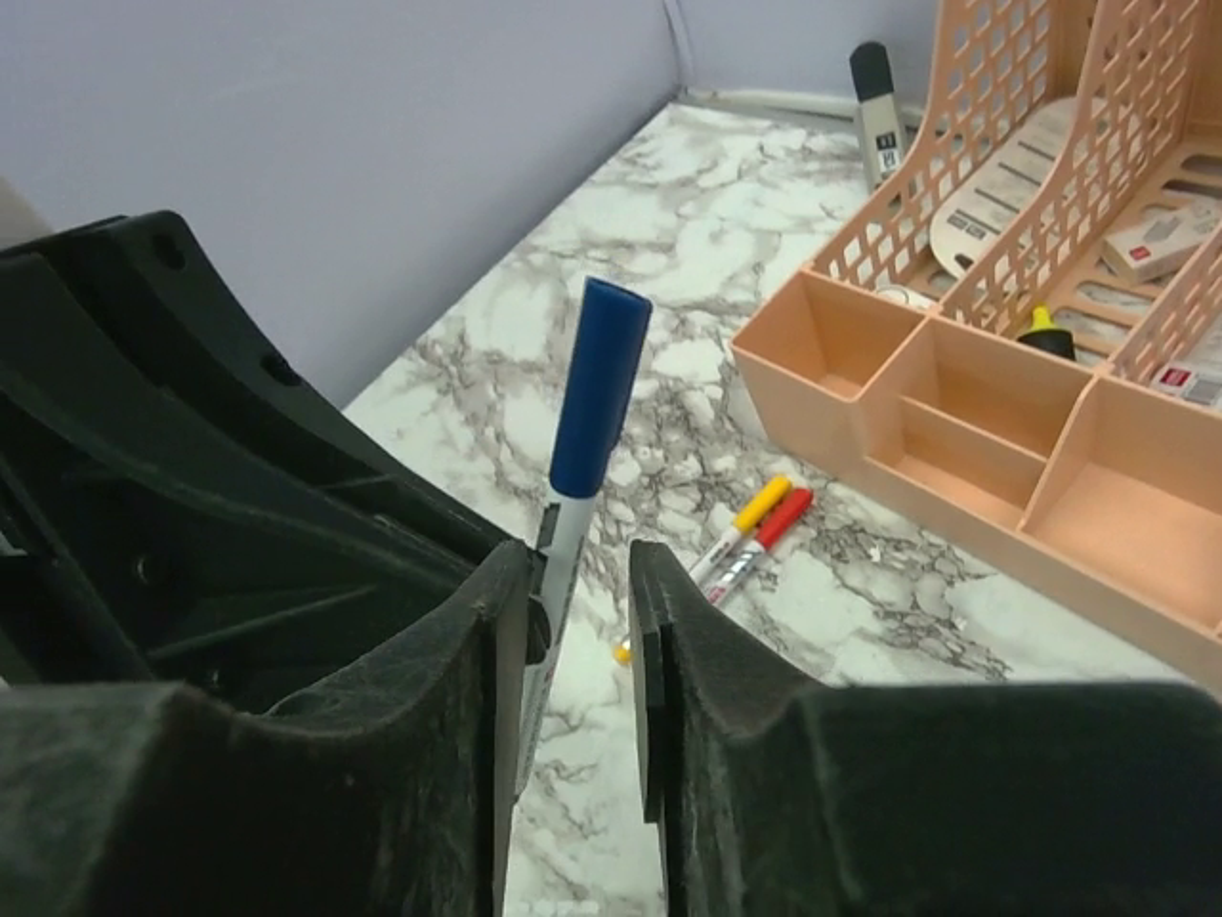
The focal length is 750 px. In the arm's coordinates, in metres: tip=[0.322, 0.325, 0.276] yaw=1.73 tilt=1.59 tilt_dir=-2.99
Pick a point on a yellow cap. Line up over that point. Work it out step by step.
Yellow cap: pixel (778, 486)
Going straight down, the gripper lands at: (815, 854)
Error right in the picture ~ 0.018 m, ignoring height (the point only appears left of the landing spot because of the viewpoint)
Error up in the picture ~ 0.189 m
Picture right, in the arm's axes = (cos(yaw), sin(yaw)) = (cos(1.73), sin(1.73)) = (-0.159, 0.987)
Picture up, in the arm's axes = (-sin(yaw), cos(yaw)) = (-0.987, -0.159)
Move = error right * picture right + error up * picture up = 0.018 * (-0.159, 0.987) + 0.189 * (-0.987, -0.159) = (-0.189, -0.012) m
Goal = tip + move = (0.322, 0.325) + (-0.189, -0.012) = (0.133, 0.313) m
Length of the move = sqrt((-0.189)**2 + (-0.012)**2) = 0.189 m
Lined up already (within 0.02 m)? 0.189 >= 0.02, so no
